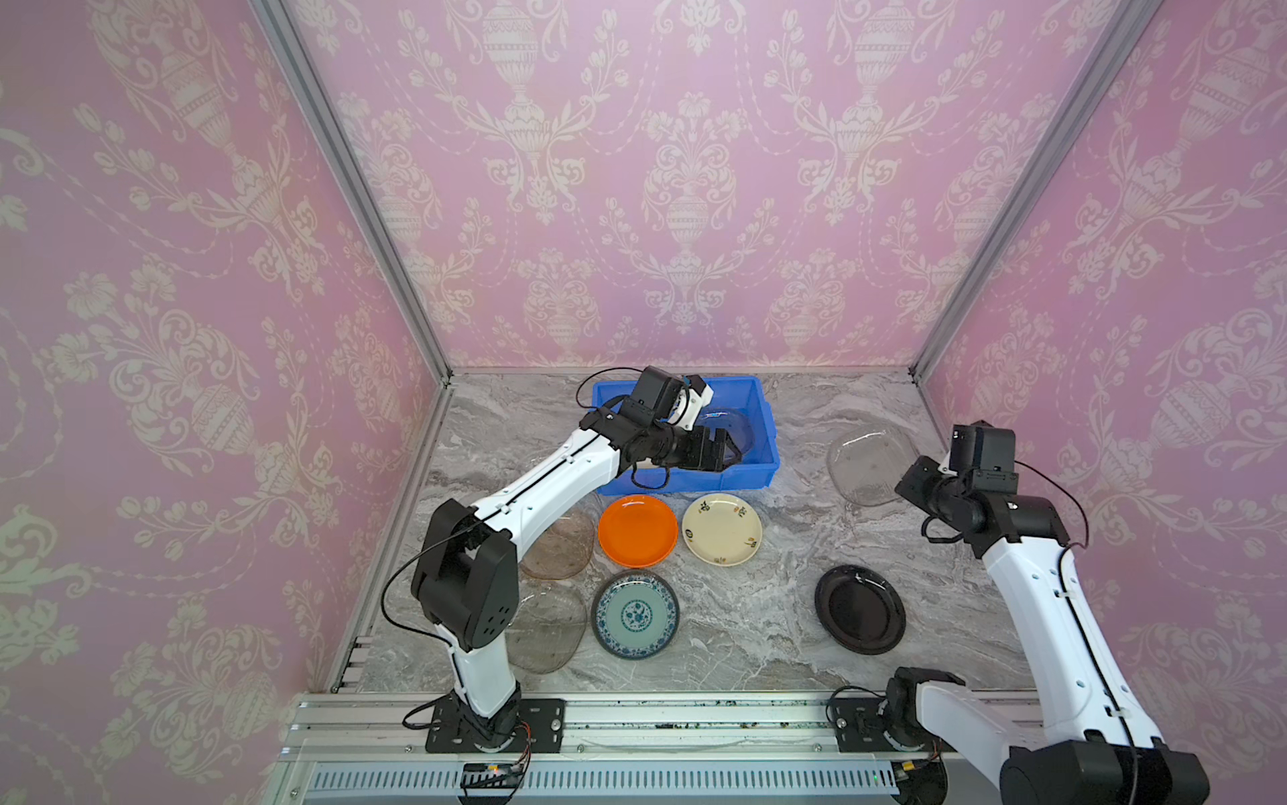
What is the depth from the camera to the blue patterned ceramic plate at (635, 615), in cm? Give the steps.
True span ≈ 14.7 cm
Opposite edges: (635, 570), (635, 660)
Apparent span = 660 − 570 = 90 px
Focal length ≈ 500 px
Depth = focal length × true span / apparent span = 500 × 14.7 / 90 = 81.7 cm
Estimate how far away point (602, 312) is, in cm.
114.0
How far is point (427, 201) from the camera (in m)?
0.94
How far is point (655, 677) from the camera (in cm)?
80.0
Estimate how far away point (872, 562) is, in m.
0.92
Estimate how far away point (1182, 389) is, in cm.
65.4
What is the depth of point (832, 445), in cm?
88.1
